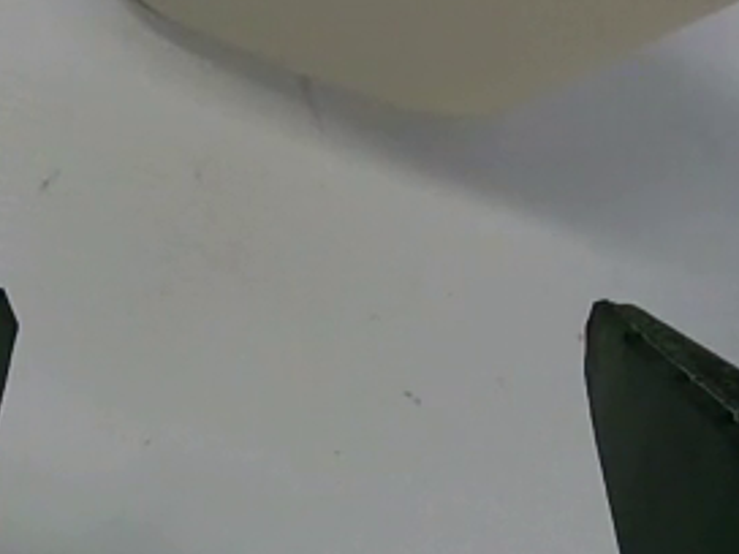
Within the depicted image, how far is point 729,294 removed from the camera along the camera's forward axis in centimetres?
44.9

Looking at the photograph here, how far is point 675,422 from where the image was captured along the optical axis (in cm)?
11.4

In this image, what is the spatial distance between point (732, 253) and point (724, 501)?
1.227ft

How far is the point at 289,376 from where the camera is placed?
35.5 centimetres

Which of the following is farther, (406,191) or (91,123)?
(406,191)

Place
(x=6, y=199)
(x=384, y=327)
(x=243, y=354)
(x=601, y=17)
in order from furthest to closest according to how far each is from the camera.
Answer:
(x=384, y=327) > (x=243, y=354) > (x=6, y=199) > (x=601, y=17)

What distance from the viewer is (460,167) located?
401 mm

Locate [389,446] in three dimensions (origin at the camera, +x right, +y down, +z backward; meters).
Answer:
(0.007, 0.057, -0.367)

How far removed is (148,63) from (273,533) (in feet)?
0.521

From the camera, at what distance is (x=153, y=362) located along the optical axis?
0.336 m

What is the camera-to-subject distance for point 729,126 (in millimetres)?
468

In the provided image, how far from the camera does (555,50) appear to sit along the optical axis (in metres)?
0.323

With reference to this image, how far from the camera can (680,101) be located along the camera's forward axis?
457 mm

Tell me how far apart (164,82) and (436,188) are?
0.107 meters

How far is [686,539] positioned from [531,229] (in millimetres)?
303

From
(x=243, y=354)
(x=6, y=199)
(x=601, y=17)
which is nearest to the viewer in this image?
(x=601, y=17)

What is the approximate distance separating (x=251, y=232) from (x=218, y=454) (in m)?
0.074

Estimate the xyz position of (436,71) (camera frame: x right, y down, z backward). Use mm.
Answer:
(22, -67, -346)

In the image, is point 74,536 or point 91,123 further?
point 91,123

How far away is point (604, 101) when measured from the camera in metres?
0.438

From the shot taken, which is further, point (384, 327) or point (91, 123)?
point (384, 327)

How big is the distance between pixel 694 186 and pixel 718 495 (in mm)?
369

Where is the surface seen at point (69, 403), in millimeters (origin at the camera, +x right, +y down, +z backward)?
(-91, 38, -322)
